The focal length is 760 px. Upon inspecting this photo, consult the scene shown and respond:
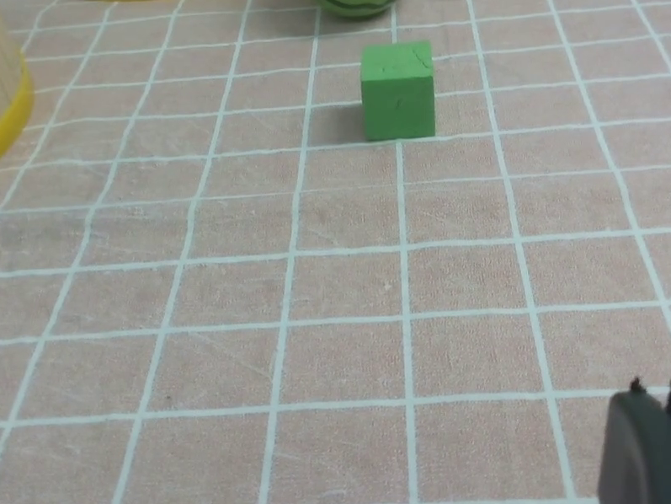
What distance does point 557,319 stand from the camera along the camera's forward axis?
28.6 cm

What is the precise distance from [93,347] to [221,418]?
0.225 ft

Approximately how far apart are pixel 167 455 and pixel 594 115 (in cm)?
26.1

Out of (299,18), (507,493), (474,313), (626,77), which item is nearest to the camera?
(507,493)

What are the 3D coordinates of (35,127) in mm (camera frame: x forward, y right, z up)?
(442, -170, 71)

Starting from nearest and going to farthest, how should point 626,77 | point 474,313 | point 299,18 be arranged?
point 474,313, point 626,77, point 299,18

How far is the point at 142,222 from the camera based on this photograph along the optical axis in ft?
1.193

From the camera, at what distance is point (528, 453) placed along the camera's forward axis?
0.245 meters

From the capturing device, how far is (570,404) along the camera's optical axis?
0.257 meters

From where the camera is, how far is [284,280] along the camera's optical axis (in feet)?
1.052

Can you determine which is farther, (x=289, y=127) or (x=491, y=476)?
(x=289, y=127)

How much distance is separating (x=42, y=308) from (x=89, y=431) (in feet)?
0.246

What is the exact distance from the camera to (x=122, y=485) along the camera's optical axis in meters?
0.257

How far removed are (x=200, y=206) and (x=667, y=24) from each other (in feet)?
0.944

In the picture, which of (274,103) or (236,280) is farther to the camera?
(274,103)

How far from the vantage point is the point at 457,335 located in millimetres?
286

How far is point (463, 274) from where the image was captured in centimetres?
30.9

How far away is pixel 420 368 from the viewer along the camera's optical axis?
27.6cm

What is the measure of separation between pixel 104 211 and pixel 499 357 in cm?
20.5

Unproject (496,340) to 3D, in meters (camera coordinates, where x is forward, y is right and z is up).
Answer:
(0.281, 0.060, -0.033)

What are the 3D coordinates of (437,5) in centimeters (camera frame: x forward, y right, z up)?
(49.6, 6.6, 15.9)

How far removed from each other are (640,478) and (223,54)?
43.4 centimetres

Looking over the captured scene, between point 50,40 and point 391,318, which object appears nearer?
point 391,318
